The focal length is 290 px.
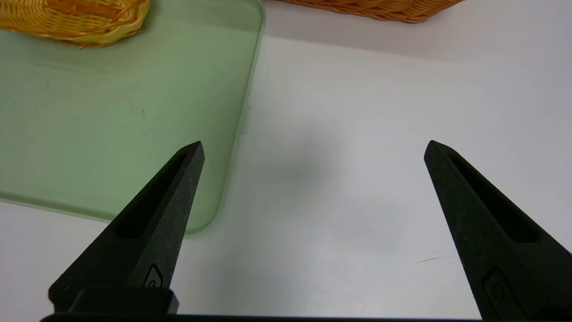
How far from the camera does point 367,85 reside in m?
0.31

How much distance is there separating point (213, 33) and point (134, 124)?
13.1 centimetres

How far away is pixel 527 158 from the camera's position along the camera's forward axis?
287mm

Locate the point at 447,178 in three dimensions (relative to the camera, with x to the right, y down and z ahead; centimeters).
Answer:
(5.5, 0.6, 10.1)

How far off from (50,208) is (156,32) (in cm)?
21.3

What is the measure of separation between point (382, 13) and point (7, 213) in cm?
43.1

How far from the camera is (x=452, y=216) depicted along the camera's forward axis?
3.82 inches

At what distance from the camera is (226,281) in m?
0.27

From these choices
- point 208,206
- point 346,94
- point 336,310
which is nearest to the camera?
point 336,310

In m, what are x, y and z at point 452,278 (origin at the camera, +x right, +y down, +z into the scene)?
(0.150, 0.106, 0.264)

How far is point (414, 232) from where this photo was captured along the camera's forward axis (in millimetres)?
273

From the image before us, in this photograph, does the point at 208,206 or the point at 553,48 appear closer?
the point at 208,206

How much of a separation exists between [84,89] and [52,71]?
0.04 metres

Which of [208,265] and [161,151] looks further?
[161,151]

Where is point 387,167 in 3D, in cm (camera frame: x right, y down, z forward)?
(9.8, 0.5, 28.7)

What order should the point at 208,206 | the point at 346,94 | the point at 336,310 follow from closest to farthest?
the point at 336,310, the point at 208,206, the point at 346,94

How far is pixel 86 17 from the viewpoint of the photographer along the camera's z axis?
309 millimetres

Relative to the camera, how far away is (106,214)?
28.1cm

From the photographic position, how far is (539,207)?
0.28 m

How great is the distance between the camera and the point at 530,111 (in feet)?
0.97

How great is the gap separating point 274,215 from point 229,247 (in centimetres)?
5.1

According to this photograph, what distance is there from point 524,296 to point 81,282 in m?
0.10
